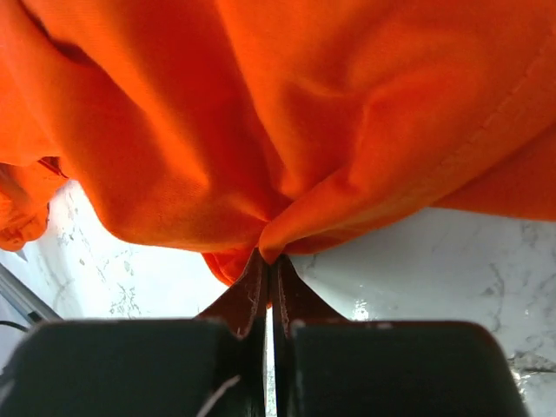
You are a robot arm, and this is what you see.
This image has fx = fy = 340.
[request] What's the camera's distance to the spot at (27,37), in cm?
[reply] 11.6 centimetres
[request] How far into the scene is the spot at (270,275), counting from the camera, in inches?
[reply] 4.6 inches
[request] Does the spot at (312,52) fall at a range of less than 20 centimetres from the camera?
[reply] yes
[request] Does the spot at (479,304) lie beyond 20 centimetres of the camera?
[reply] no
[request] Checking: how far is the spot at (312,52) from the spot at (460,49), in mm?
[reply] 39 millimetres
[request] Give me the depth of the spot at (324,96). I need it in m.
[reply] 0.104 metres
